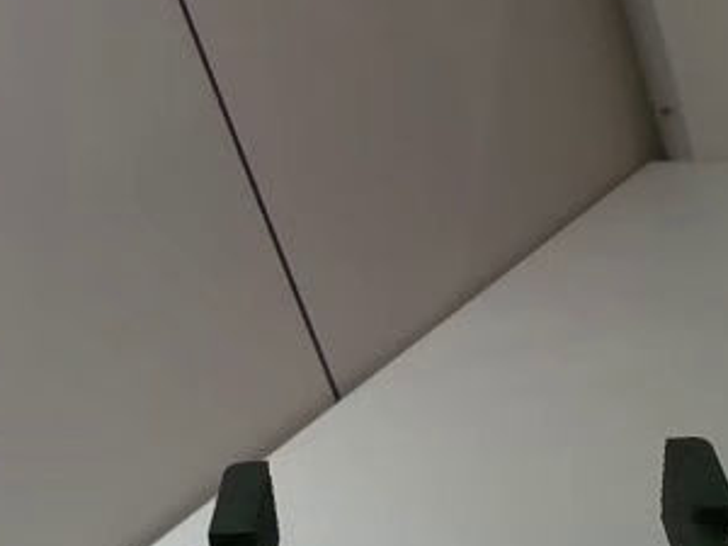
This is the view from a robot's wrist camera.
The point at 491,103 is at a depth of 751 mm.
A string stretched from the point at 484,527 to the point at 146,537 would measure 205 mm.
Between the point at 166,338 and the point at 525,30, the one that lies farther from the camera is the point at 525,30.
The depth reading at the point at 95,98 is 544 mm.
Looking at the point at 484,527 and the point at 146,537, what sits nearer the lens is the point at 484,527.
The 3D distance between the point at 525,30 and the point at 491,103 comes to 74 mm.
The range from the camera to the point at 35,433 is 533 mm.
